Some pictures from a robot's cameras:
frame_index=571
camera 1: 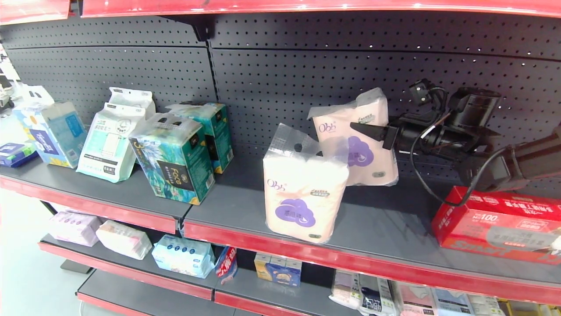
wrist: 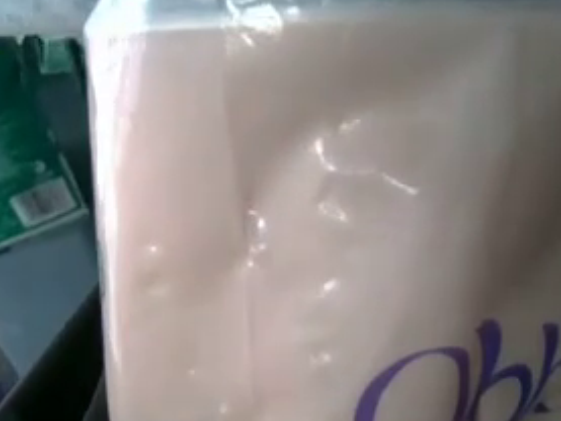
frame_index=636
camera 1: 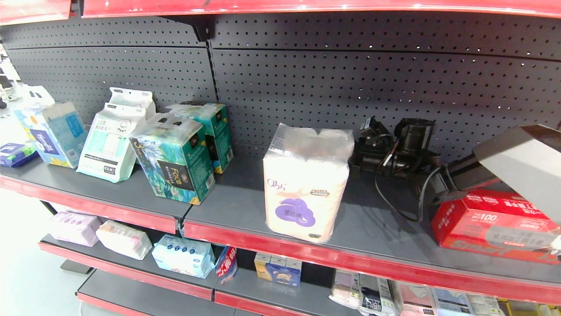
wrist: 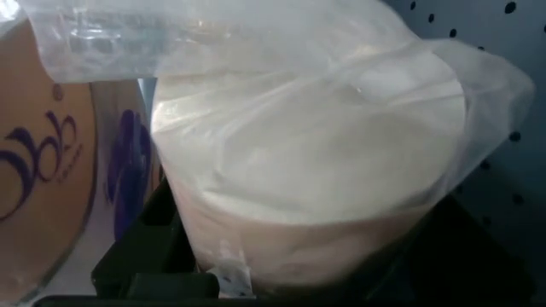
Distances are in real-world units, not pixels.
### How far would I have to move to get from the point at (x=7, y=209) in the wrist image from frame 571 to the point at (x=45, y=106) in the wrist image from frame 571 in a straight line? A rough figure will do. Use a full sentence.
A string stretched from the point at (x=7, y=209) in the wrist image from frame 571 to the point at (x=45, y=106) in the wrist image from frame 571 would measure 0.09 meters.

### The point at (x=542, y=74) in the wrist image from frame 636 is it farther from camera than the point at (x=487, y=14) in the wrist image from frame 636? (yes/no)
No

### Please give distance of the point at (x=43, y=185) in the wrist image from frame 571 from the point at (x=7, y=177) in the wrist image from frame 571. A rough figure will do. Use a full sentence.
The point at (x=7, y=177) in the wrist image from frame 571 lies at a distance from the point at (x=43, y=185) in the wrist image from frame 571 of about 0.03 meters.

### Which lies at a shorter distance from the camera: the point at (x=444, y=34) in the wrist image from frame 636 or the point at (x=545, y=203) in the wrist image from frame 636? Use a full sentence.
Between the point at (x=545, y=203) in the wrist image from frame 636 and the point at (x=444, y=34) in the wrist image from frame 636, the nearer to the camera turns out to be the point at (x=545, y=203) in the wrist image from frame 636.

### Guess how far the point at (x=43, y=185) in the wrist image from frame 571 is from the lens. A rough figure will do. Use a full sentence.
From where the picture was taken, the point at (x=43, y=185) in the wrist image from frame 571 is about 0.51 meters away.

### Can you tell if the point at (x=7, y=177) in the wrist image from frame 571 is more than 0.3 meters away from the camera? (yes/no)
Yes

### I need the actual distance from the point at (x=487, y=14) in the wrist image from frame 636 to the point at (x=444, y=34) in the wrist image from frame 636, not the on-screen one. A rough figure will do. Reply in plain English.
Straight-line distance, the point at (x=487, y=14) in the wrist image from frame 636 to the point at (x=444, y=34) in the wrist image from frame 636: 0.03 meters.

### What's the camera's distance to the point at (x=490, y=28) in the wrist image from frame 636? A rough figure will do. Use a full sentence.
The estimated depth of the point at (x=490, y=28) in the wrist image from frame 636 from the camera is 0.20 meters.

